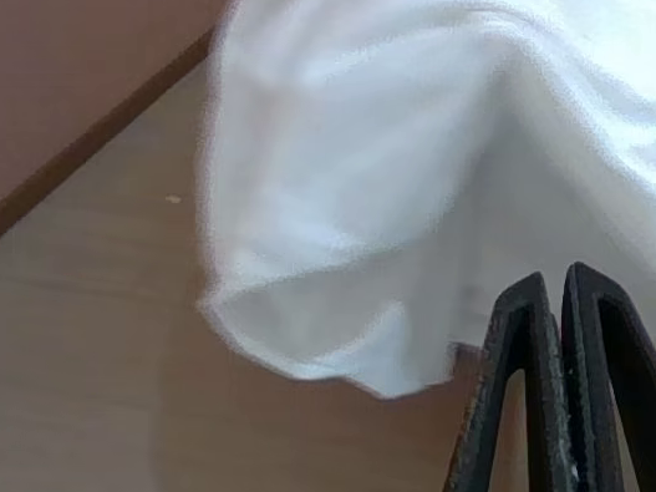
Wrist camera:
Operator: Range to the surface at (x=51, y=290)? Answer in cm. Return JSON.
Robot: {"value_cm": 129.7}
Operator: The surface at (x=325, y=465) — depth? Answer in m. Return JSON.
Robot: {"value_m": 0.978}
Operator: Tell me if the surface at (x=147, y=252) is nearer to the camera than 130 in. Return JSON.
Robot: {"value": true}
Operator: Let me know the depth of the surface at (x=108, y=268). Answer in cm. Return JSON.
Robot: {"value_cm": 133.0}
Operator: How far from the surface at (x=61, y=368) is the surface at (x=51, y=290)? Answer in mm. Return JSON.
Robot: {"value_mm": 176}
